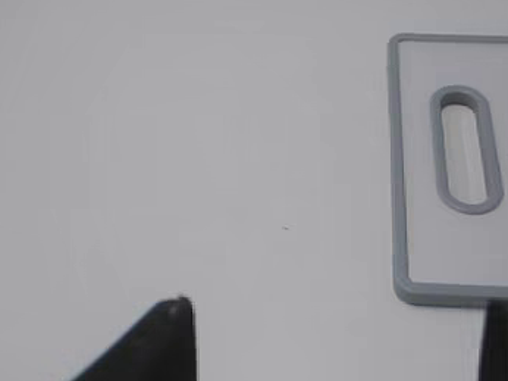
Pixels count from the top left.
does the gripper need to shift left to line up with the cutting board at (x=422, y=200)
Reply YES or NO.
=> NO.
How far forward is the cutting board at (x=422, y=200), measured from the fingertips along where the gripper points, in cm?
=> 30.0 cm ahead.
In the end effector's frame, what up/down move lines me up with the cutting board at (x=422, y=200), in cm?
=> It's 10.2 cm down in the gripper's frame.
